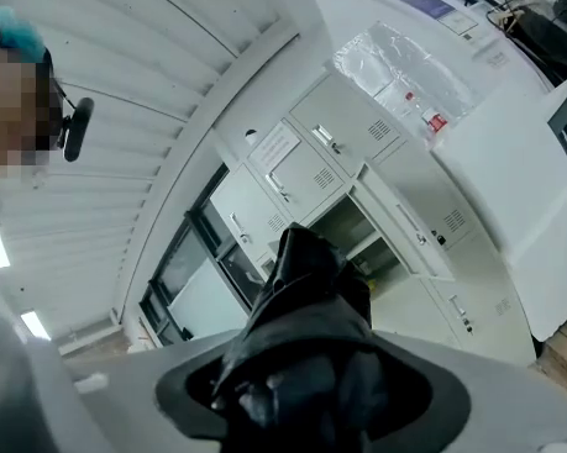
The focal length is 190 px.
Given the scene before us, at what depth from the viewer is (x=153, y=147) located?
153.4 centimetres

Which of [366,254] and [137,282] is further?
[137,282]

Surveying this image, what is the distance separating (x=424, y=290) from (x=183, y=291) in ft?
8.688

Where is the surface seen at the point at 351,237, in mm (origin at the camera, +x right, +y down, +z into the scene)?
(407, 64, 1069)

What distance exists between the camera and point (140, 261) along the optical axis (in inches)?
89.69

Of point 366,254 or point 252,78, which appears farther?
point 252,78

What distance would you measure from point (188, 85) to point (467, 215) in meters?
1.979

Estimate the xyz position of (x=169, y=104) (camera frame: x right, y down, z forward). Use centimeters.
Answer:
(-95.6, -100.9, 131.8)

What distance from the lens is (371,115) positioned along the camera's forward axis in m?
0.625

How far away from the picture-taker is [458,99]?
0.490 metres

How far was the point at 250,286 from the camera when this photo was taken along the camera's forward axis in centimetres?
176.2

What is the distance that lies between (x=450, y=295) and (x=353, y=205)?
0.697m

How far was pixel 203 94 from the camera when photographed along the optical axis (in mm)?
1421

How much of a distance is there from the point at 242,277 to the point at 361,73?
1.792 metres

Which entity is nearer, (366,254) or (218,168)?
(366,254)

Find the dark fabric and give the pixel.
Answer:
[297,349]

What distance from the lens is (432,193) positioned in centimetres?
54.4

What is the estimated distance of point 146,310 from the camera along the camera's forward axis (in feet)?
9.702
